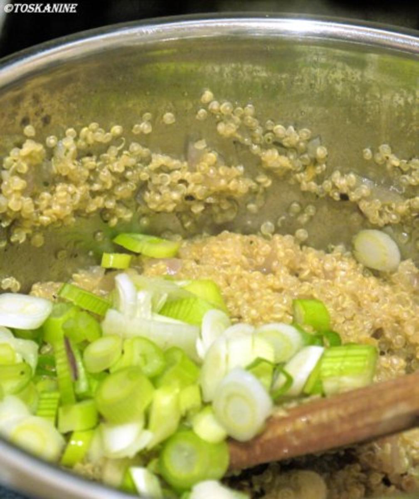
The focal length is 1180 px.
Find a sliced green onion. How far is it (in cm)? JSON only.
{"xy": [152, 332], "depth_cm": 24.2}
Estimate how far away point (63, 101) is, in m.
0.255
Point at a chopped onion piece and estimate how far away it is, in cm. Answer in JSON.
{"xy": [241, 404], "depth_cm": 21.9}
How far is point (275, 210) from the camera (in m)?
0.279
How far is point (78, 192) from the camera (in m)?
0.262
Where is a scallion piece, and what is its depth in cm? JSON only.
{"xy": [344, 369], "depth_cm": 23.5}
